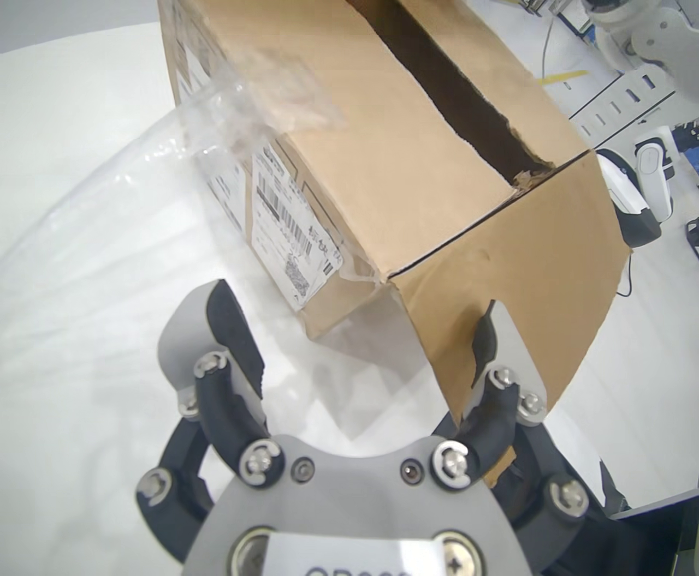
The distance from the camera to pixel 308,268 comes out to 0.16 meters.
Measured from the camera, the white shipping label at 290,235 is 0.15 meters away.
In the real scene, pixel 189,202 and the white shipping label at 290,235 are separated by 0.16 meters, point to point.
From the lens, pixel 189,202 is about 0.24 meters away.
Measured from the camera, pixel 558,176 is 0.18 meters away.
The distance from the camera to pixel 494,452 is 0.06 meters.
Pixel 556,300 sits 0.16 meters from the camera.
By my estimate, pixel 119,193 is 0.22 meters from the camera.
